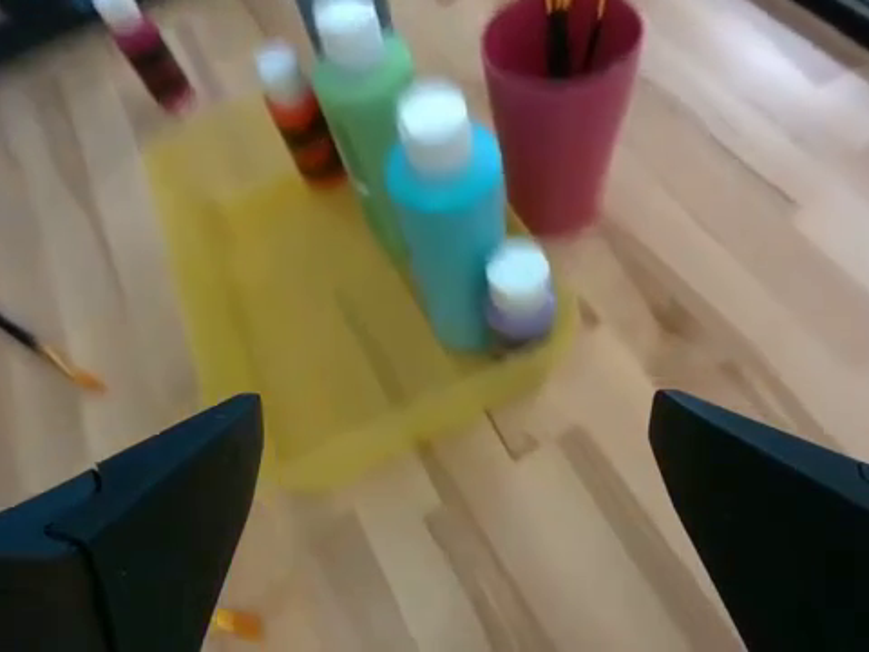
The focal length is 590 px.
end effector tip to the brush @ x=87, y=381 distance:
35.9 centimetres
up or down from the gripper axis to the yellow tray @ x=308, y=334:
down
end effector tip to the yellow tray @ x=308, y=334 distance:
27.9 centimetres
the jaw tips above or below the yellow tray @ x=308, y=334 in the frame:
below
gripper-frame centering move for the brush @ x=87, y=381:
left: 22.8 centimetres, then down: 11.8 centimetres
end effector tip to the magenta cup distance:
21.1 centimetres
